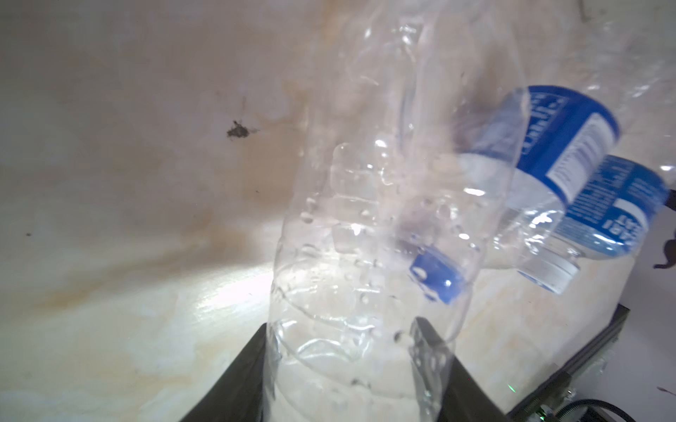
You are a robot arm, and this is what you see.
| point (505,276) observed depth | 22.5 centimetres |
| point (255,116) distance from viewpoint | 9.6 centimetres |
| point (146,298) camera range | 9.9 centimetres |
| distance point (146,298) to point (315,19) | 12.8 centimetres |
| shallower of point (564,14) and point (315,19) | Point (315,19) |
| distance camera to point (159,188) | 8.9 centimetres |
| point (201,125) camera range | 8.9 centimetres |
